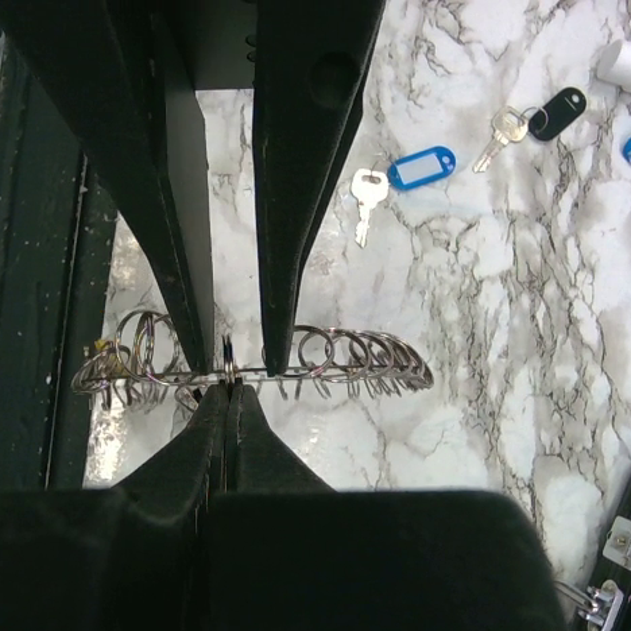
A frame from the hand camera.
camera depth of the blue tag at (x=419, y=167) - 14.3 inches
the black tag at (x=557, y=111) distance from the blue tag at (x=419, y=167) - 4.2 inches
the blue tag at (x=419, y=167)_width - 0.9 inches
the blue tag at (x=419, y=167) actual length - 2.0 inches
